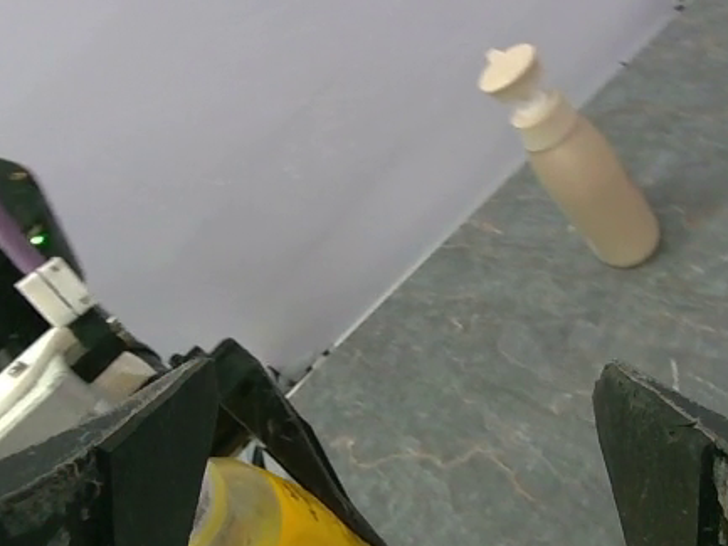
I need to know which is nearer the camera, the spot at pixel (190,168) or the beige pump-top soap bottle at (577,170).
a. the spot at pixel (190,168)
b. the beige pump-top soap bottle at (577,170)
b
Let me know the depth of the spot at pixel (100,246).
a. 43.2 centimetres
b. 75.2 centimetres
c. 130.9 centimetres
b
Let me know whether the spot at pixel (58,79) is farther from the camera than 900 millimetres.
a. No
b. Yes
a
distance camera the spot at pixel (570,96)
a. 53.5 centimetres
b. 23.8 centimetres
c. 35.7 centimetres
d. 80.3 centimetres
d
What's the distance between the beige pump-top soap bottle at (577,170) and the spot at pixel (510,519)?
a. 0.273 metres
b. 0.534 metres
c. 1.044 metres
a
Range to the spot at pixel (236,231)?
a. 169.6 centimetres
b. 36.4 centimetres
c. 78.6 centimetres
c
